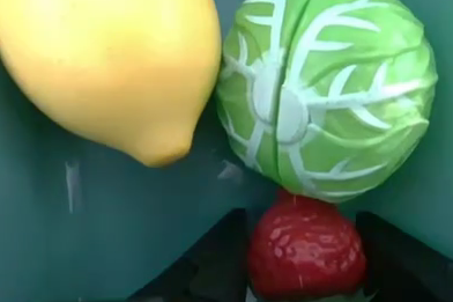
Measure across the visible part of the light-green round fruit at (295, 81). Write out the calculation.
Real size ≈ 4.7 cm
Endpoints: (223, 63), (427, 114)
Size in the image = √((427 - 223)² + (114 - 63)²) = 210 px
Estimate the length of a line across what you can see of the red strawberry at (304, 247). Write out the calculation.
Real size ≈ 2.7 cm
Endpoints: (250, 245), (362, 251)
Size in the image = √((362 - 250)² + (251 - 245)²) = 112 px
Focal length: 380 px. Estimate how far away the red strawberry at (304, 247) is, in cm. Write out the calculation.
Distance from the camera = focal length × real size / size in the image = 380 × 2.7 / 112 = 9.2 cm
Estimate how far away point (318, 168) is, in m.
0.081
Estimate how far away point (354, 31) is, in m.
0.076
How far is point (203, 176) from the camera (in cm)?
10.5
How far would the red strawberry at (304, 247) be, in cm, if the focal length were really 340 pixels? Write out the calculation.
Distance from the camera = focal length × real size / size in the image = 340 × 2.7 / 112 = 8.2 cm
